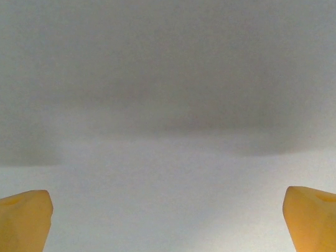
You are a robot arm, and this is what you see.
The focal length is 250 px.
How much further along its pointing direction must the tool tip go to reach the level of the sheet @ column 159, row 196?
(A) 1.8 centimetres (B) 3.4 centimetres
A
